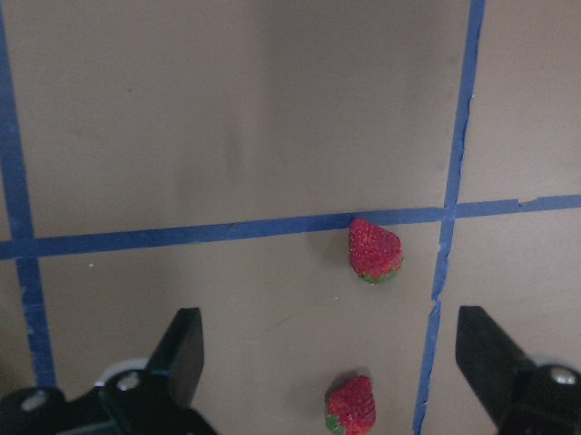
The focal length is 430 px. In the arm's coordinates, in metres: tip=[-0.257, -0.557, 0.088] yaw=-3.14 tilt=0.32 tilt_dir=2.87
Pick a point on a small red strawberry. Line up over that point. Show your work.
Small red strawberry: at (351, 403)
Going straight down, the gripper lands at: (272, 241)
Gap right in the image ≈ 0.044 m
Gap up in the image ≈ -0.108 m
Image right, in the arm's axes = (cos(yaw), sin(yaw)) = (cos(-3.14), sin(-3.14)) = (-1.000, -0.002)
Image up, in the arm's axes = (-sin(yaw), cos(yaw)) = (0.002, -1.000)
Move = gap right × image right + gap up × image up = 0.044 × (-1.000, -0.002) + (-0.108) × (0.002, -1.000) = (-0.044, 0.108) m
Target = tip + move = (-0.257, -0.557) + (-0.044, 0.108) = (-0.301, -0.449) m
Distance to move = √((-0.044)² + 0.108²) = 0.117 m
Lined up before moving (within 0.02 m)? 0.117 ≥ 0.02, so no
